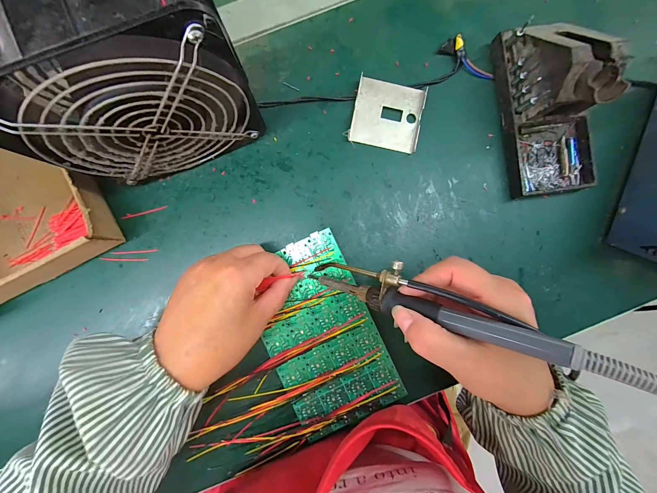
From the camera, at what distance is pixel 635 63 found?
29.9 cm

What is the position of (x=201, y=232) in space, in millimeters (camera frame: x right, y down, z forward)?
(-128, -14, 280)

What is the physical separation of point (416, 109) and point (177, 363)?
0.30 metres

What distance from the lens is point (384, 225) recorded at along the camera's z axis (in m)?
0.29

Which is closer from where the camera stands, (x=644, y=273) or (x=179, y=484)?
(x=179, y=484)

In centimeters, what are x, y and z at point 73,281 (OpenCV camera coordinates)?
(-25.2, 3.4, 27.4)

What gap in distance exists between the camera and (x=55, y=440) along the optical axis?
0.525 feet

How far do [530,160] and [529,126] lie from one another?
0.109ft

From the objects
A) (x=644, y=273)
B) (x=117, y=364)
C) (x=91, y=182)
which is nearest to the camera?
(x=117, y=364)

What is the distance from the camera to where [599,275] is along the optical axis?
0.29 m

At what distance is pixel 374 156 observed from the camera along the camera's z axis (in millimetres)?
285

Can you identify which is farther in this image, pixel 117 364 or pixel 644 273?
pixel 644 273

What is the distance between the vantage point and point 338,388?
0.869 ft

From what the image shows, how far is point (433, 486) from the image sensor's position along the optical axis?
207 mm

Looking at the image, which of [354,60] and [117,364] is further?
[354,60]

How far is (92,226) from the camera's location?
0.23 m

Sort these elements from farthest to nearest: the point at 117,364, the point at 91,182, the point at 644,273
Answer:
the point at 644,273 → the point at 91,182 → the point at 117,364

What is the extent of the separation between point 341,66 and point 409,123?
0.298 feet

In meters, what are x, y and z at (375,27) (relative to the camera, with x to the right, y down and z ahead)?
(0.048, -0.226, 0.286)

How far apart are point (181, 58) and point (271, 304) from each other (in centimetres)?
16.7

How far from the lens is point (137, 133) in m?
0.20

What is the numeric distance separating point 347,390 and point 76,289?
0.29 meters
